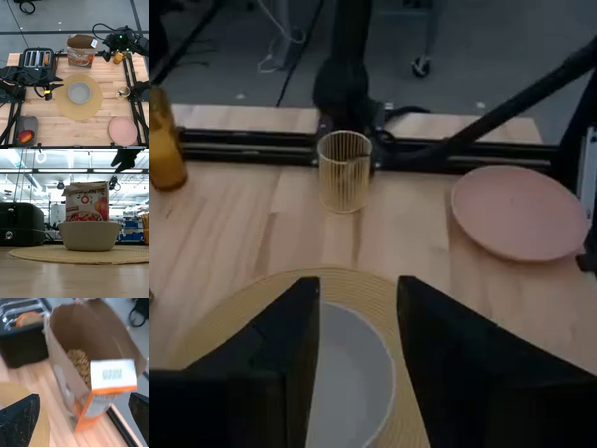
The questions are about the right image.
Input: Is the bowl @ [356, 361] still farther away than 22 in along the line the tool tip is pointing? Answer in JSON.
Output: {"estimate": false}
